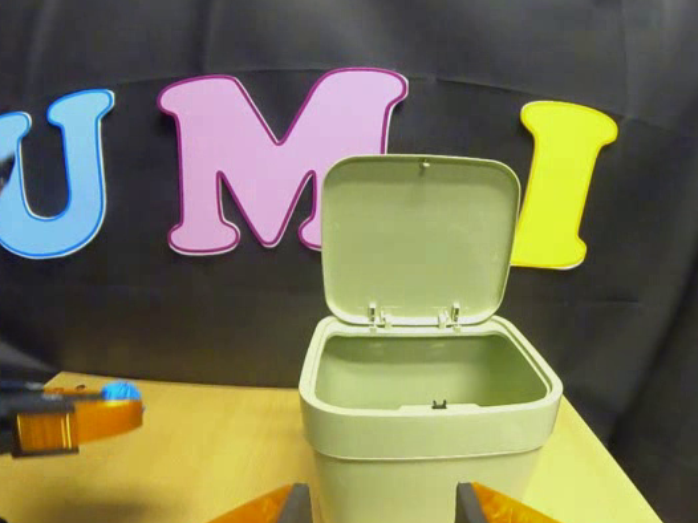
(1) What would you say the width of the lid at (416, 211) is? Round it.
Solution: approx. 19 centimetres
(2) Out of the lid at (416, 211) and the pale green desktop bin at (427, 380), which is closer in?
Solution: the lid
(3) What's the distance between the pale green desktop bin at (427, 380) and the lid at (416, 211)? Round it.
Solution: approx. 23 centimetres
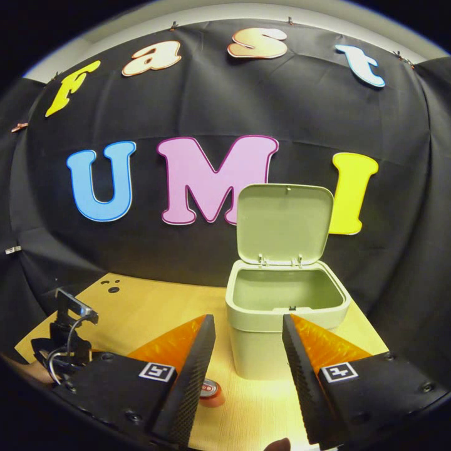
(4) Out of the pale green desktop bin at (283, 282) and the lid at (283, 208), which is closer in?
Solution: the lid
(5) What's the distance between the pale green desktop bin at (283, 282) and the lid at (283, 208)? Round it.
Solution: approx. 21 centimetres
